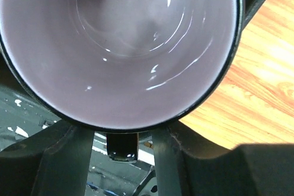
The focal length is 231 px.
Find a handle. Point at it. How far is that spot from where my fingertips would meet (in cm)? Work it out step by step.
Where the fingertips would meet: pixel (122, 106), depth ≈ 14.9 cm
Handle: pixel (122, 147), depth ≈ 11.7 cm
Ahead = object depth − fingertip depth = 11.7 − 14.9 = -3.2 cm
Right of the fingertips ≈ 0.1 cm
Down from the fingertips ≈ 1.7 cm
Total distance = √(ahead² + right² + down²) = √((-3.2)² + 0.1² + 1.7²) = 3.6 cm
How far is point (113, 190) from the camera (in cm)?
23.5
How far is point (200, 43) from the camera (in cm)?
9.7
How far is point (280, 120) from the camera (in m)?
0.19
